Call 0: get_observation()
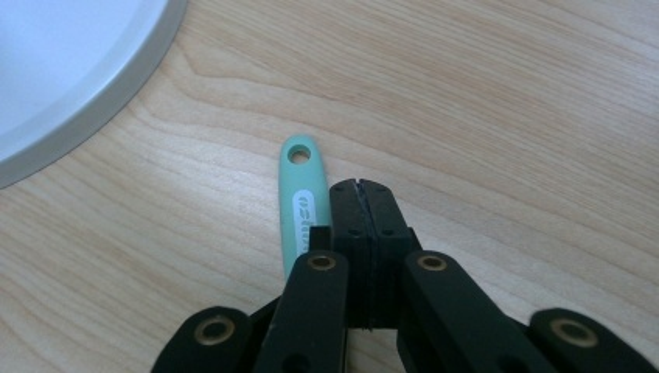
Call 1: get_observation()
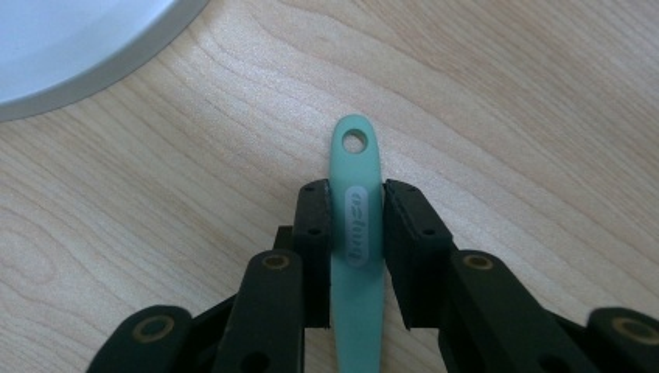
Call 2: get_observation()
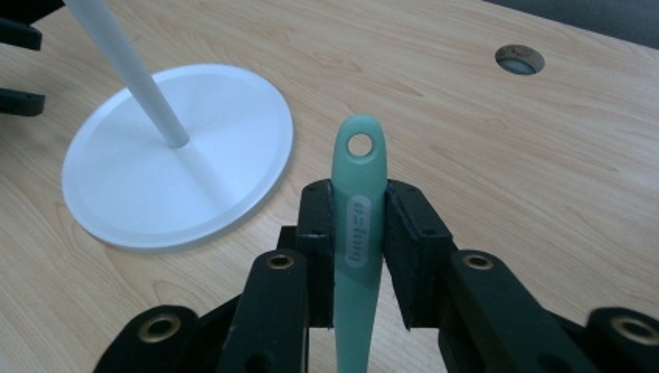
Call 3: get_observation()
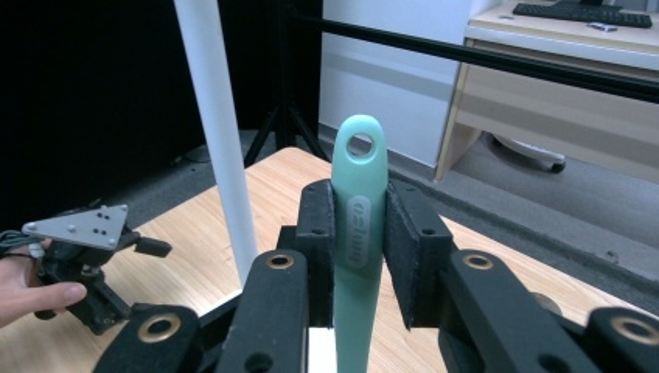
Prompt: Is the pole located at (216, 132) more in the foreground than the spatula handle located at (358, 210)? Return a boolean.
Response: false

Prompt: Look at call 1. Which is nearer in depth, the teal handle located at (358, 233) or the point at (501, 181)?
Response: The teal handle located at (358, 233) is in front.

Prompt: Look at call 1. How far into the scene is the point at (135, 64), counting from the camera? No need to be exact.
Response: I'd estimate 110 millimetres.

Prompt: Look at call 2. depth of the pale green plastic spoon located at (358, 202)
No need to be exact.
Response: The pale green plastic spoon located at (358, 202) sits about 98 millimetres away.

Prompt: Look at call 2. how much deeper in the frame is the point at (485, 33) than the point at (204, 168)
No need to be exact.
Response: Depth difference is 93 millimetres.

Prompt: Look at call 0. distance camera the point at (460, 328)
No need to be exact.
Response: Around 52 millimetres.

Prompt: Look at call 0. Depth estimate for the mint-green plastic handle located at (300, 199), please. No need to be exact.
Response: About 96 millimetres from the camera.

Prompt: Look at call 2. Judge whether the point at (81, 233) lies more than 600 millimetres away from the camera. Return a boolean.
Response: false

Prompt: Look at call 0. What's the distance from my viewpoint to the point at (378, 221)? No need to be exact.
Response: Depth: 80 millimetres.

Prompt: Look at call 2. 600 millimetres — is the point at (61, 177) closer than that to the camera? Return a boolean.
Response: true

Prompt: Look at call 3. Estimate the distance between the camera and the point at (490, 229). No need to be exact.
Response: It's 1407 millimetres away.

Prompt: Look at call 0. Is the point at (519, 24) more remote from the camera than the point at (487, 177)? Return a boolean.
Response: true

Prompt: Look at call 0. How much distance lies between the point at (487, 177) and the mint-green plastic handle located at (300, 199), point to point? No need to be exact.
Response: 69 millimetres or so.

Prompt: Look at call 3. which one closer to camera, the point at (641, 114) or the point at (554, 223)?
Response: The point at (641, 114), by the look of it.

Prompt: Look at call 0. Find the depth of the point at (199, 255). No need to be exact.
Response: Somewhere near 115 millimetres.

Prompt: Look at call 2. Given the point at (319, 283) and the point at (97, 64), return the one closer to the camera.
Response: The point at (319, 283) is closer.

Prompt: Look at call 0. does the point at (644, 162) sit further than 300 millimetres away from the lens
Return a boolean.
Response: false

